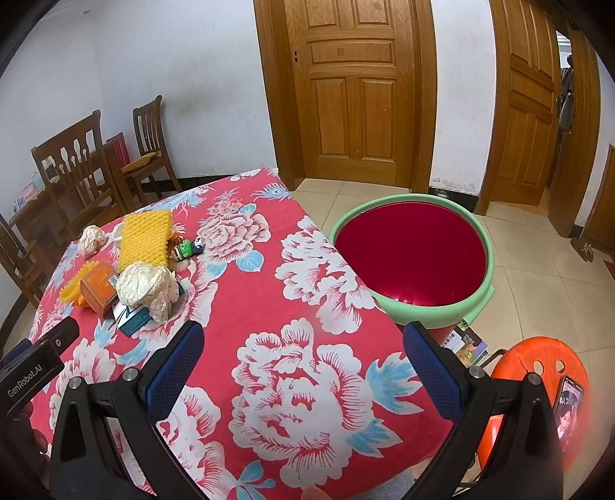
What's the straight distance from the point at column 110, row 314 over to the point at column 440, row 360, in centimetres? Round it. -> About 33 cm, straight-line.
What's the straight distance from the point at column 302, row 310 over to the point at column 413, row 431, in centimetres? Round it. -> About 14 cm, straight-line.
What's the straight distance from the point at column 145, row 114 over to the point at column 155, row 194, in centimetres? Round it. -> About 80 cm, straight-line.
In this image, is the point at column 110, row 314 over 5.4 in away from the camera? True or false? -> true
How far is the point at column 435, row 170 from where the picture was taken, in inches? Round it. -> About 46 in.
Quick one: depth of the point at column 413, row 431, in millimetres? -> I'd say 117 mm.
